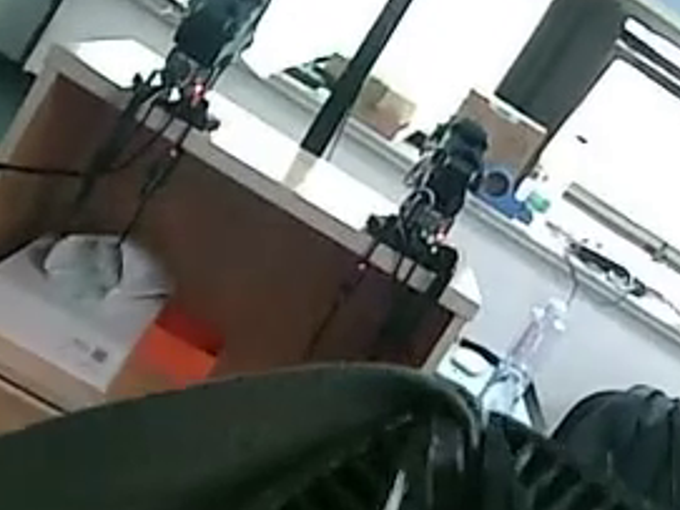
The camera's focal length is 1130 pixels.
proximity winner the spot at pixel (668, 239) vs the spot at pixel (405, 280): the spot at pixel (405, 280)
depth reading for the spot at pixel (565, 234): 290 centimeters
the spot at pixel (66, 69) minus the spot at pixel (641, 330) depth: -98 centimeters
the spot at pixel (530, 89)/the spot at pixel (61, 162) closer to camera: the spot at pixel (61, 162)
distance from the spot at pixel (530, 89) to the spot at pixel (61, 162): 130 centimeters
